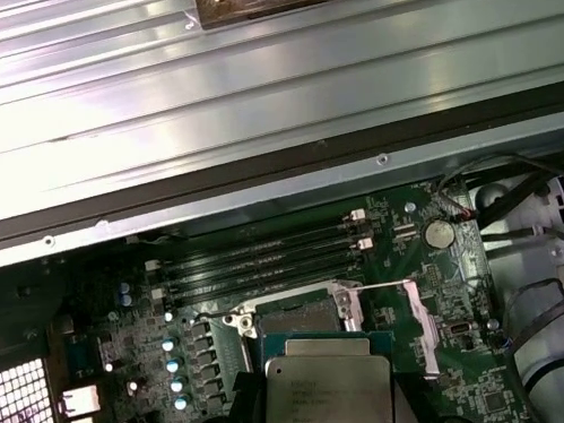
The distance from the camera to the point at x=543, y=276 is 32.2 centimetres.
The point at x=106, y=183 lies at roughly 36.4 centimetres from the camera.
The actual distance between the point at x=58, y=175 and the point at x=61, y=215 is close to 21.0 centimetres.
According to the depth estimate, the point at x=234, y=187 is 18.0 centimetres from the camera.
